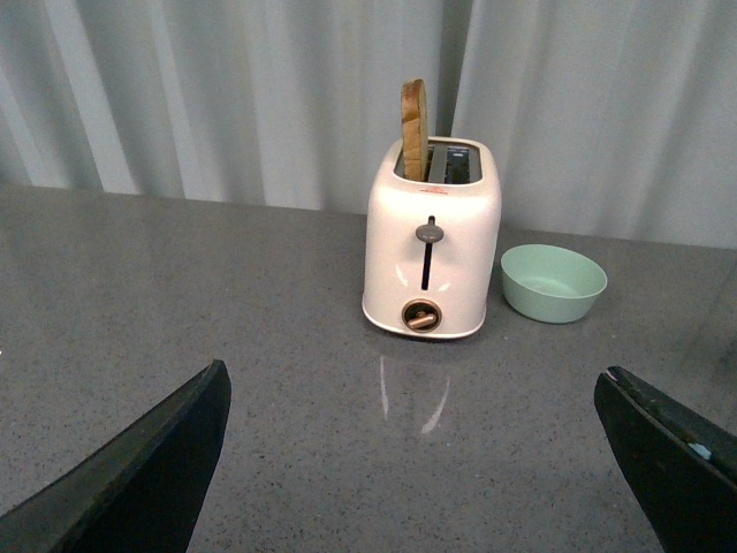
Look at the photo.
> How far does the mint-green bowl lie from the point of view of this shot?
58.5cm
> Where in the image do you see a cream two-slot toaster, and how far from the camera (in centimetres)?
432,248, 41.2cm
